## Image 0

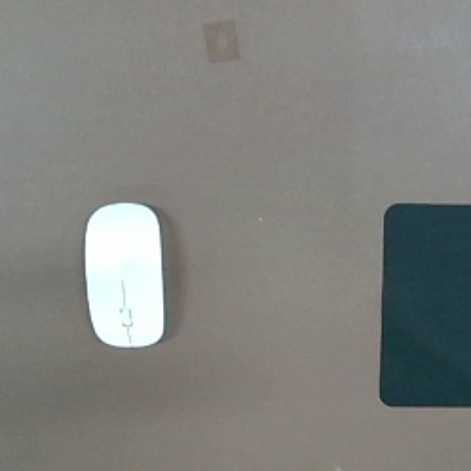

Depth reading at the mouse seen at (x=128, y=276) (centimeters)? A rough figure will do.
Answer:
Around 56 centimeters
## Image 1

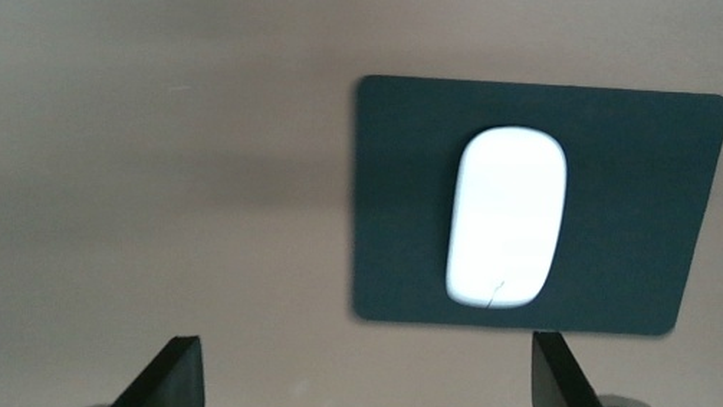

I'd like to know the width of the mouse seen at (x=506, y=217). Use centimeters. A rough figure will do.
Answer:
Around 6 centimeters
